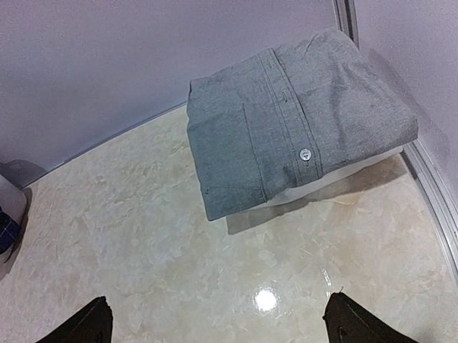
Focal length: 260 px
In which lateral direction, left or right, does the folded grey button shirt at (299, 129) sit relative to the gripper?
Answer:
For the folded grey button shirt at (299, 129), it's right.
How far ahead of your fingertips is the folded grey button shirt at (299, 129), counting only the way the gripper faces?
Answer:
The folded grey button shirt at (299, 129): 19.9 cm.
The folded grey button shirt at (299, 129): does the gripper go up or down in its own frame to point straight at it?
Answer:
To aim directly at the folded grey button shirt at (299, 129), the end effector must shift, in its own frame, up.
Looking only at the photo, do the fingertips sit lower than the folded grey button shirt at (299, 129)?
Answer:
Yes.
